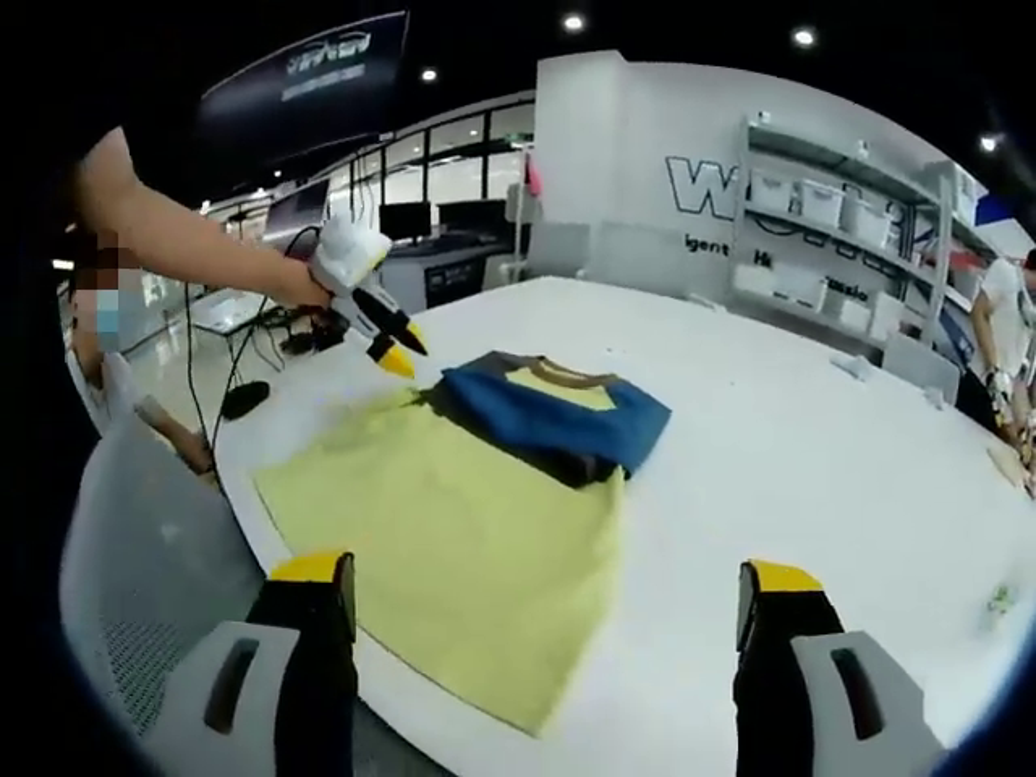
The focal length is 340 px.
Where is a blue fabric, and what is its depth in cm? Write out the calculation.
Pixel: (523, 416)
Edges: (447, 385), (658, 435)
Span in pixels = sqrt((658 - 447)^2 + (435 - 385)^2) = 217 px
Real span: about 26.2 cm
Distance = focal length * real span / span in pixels = 340 * 26.2 / 217 = 41.1 cm
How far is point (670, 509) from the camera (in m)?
0.28
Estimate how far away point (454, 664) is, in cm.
16.3
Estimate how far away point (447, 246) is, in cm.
231.8
